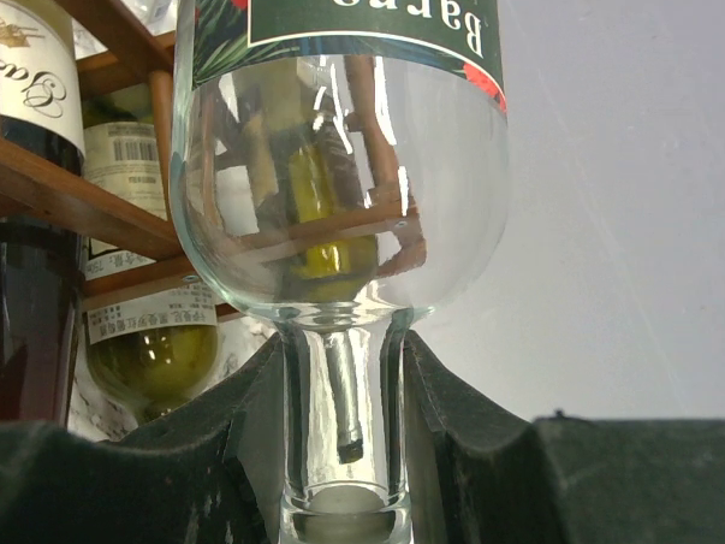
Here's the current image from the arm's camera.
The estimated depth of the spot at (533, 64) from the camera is 13.4 inches.
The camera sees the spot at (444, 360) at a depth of 17.7 inches.
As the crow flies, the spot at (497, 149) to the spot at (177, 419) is 3.6 inches.
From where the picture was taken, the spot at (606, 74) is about 12.0 inches away.
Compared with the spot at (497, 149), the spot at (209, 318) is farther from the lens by 6.2 inches.
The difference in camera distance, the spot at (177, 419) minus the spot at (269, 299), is -1.1 inches.
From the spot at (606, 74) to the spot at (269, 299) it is 11.8 inches.
